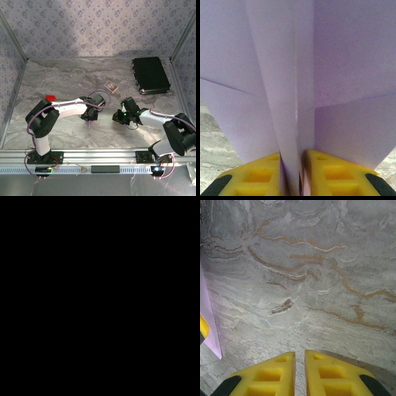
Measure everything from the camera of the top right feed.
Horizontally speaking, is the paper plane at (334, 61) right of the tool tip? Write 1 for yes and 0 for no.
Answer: 1
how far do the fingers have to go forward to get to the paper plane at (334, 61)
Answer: 0.4 inches
